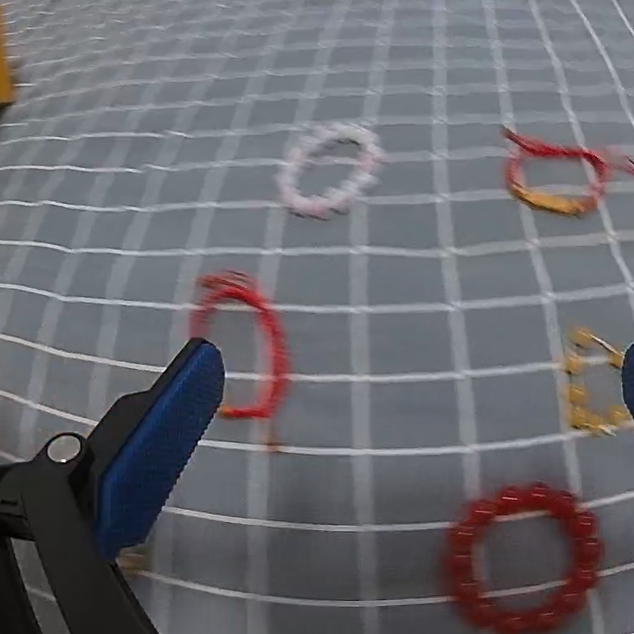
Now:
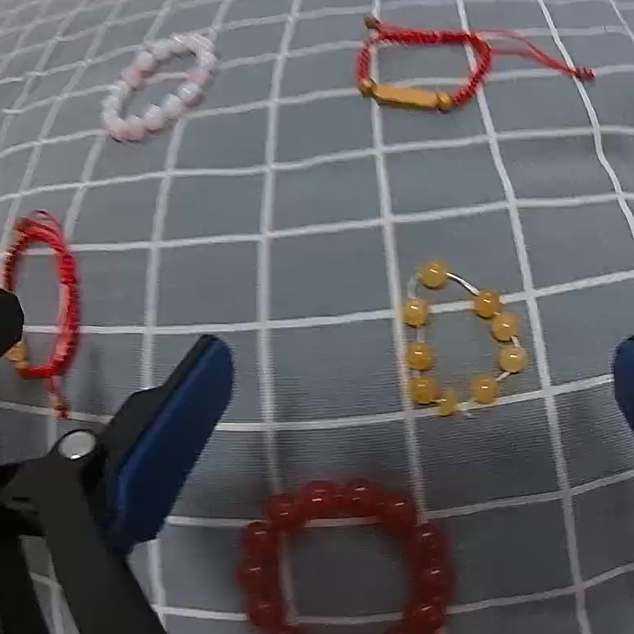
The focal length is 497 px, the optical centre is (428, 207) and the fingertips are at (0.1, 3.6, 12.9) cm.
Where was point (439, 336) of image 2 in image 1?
[589, 380]
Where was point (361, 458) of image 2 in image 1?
[536, 468]
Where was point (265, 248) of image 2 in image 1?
[458, 316]
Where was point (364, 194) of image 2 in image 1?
[527, 277]
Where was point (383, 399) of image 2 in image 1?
[550, 426]
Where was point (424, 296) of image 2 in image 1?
[577, 352]
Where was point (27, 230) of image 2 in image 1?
[218, 287]
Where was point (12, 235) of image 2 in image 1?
[196, 289]
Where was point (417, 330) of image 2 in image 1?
[575, 377]
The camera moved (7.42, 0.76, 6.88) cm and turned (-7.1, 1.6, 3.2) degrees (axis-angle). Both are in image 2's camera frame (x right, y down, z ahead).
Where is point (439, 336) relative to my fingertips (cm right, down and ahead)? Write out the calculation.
Match in image 1: (589, 380)
Lens distortion: too large to triangulate
Depth ≈ 17.3 cm
Right of the camera = (x - centre x) · depth / focal length = (439 - 428) · 17.3 / 497 = 0.4 cm
Down from the camera = (y - centre y) · depth / focal length = (336 - 207) · 17.3 / 497 = 4.5 cm
Offset = (right, down, depth) - fingertips = (0.4, 4.5, 17.3) - (0.1, 3.6, 12.9) = (0.3, 0.9, 4.4) cm
Would closing now pinch that exact spot? no
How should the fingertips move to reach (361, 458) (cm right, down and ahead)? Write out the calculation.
Match in image 1: (536, 468)
Lens distortion: too large to triangulate
Depth ≈ 15.2 cm
Right of the camera ≈ -2.3 cm
Down from the camera ≈ 8.5 cm
Offset = (right, down, depth) - fingertips = (-2.3, 8.5, 15.2) - (0.1, 3.6, 12.9) = (-2.4, 4.9, 2.3) cm
Would closing now pinch that exact spot? no
